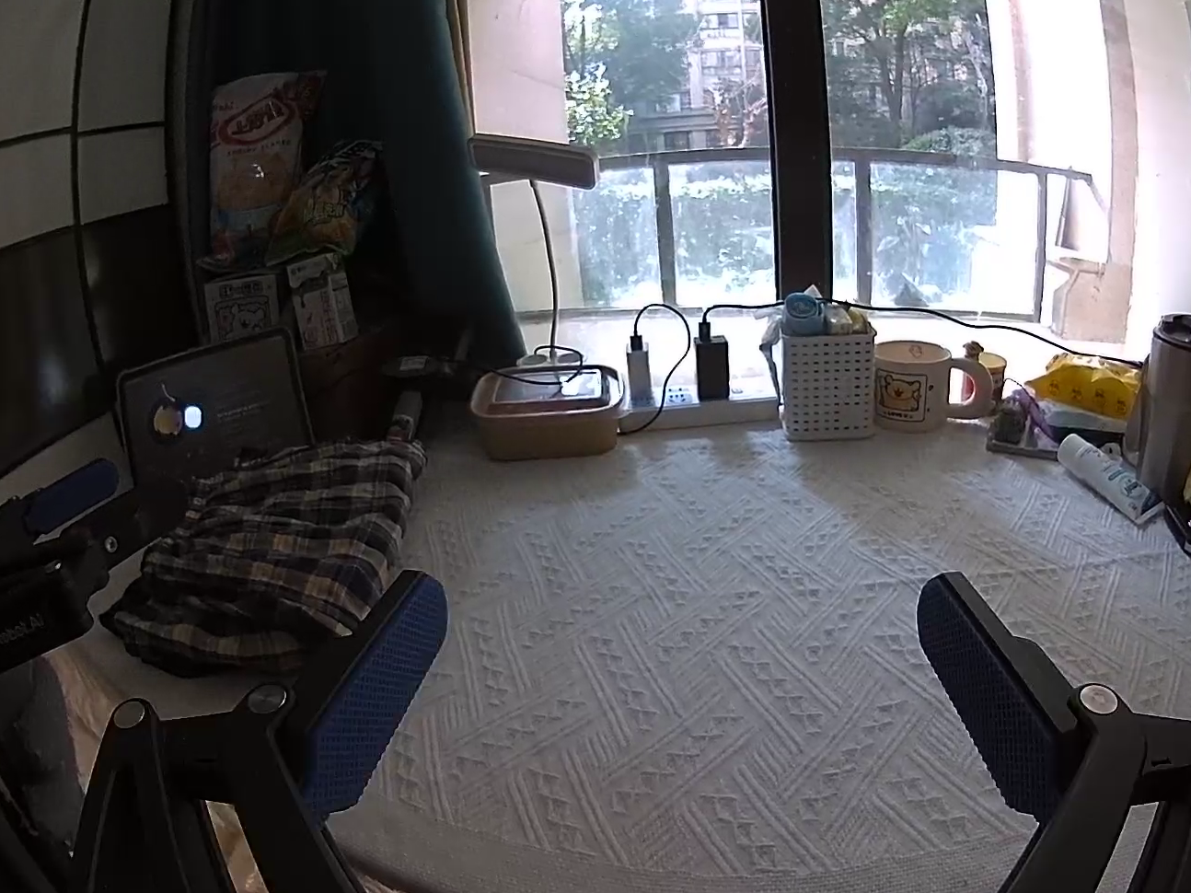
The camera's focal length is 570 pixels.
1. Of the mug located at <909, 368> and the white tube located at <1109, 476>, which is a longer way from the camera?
mug
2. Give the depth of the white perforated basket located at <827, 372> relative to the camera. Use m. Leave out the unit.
0.567
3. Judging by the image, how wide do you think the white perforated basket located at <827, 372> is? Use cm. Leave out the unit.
9.6
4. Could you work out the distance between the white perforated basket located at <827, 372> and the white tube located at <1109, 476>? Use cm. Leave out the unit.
30.5
